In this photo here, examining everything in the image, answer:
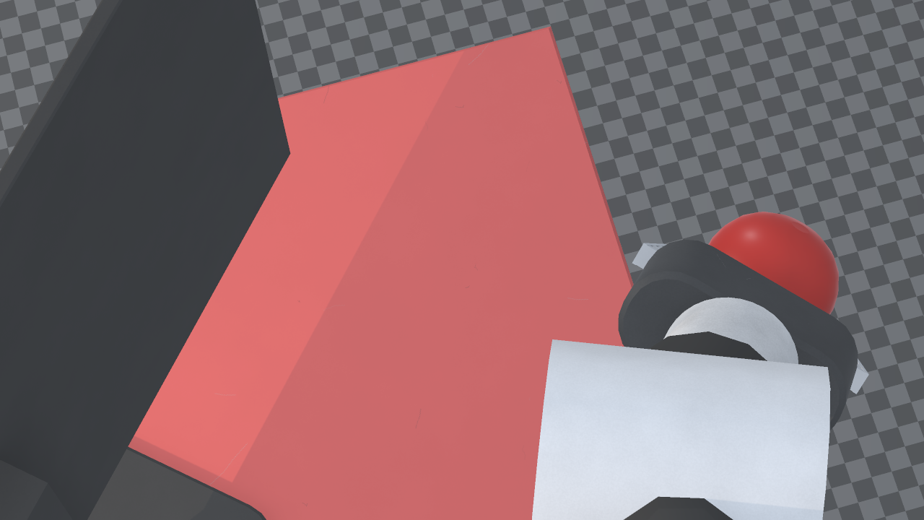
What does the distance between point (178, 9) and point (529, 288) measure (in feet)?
1.335

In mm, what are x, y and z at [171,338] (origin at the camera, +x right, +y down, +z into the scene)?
(-154, 42, 1347)

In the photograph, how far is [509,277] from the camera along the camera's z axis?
1484mm

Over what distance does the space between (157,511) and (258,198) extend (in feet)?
0.623

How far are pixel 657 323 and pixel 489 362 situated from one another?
0.313 metres

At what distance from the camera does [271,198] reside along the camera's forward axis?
4.939ft

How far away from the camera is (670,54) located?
2395 mm

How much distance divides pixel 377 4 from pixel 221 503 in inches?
41.82

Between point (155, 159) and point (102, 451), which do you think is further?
point (102, 451)

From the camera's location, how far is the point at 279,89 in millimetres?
2392

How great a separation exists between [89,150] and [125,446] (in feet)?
0.953

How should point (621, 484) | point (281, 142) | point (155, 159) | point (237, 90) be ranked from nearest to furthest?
point (621, 484) → point (155, 159) → point (237, 90) → point (281, 142)

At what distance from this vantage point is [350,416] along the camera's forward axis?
1.457 meters

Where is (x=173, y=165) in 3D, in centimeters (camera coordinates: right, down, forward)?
(-13.9, -4.5, 122.3)

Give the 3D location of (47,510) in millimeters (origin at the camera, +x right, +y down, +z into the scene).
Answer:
(-192, 116, 1174)

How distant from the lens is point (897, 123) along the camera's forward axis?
2.364 metres

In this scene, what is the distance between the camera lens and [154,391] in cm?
135.9

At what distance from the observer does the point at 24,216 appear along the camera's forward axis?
1061 millimetres

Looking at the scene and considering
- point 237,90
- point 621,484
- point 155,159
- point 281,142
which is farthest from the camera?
point 281,142

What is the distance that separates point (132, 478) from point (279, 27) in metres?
1.037

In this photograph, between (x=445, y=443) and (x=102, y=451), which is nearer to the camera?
(x=102, y=451)

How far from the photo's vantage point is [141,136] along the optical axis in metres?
1.159

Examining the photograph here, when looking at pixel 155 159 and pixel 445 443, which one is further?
pixel 445 443
